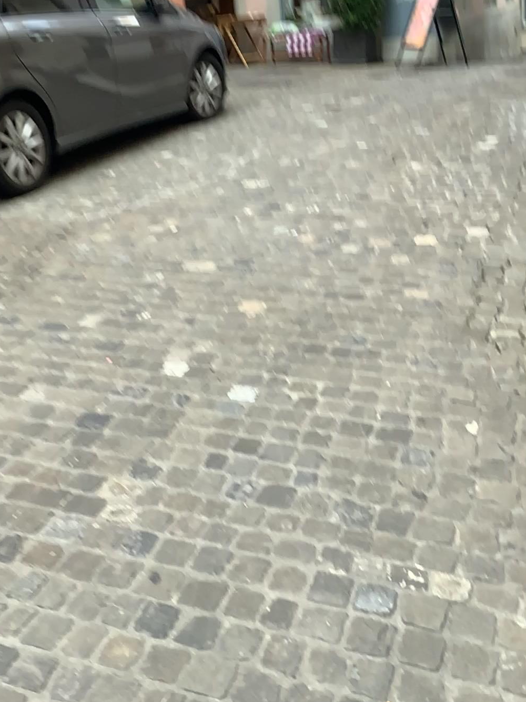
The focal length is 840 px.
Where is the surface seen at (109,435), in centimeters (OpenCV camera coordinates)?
(-48, 26, 264)

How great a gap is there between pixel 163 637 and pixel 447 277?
2.32m

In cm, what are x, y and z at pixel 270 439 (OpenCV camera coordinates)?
(2, 27, 259)

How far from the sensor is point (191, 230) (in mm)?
4557

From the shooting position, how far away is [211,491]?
2.36 metres

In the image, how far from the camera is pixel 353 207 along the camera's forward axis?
479 cm

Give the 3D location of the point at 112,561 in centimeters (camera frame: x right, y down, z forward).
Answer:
(-37, 52, 210)

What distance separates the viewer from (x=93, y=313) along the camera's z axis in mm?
3527

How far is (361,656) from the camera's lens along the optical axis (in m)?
1.82

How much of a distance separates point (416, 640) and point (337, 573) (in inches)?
10.2

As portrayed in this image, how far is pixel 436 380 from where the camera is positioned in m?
2.88

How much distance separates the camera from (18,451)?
2573 millimetres

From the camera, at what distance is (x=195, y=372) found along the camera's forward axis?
9.83 ft

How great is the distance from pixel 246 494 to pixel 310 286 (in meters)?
1.55

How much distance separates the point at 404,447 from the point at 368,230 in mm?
2083

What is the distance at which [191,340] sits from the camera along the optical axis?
3233 mm
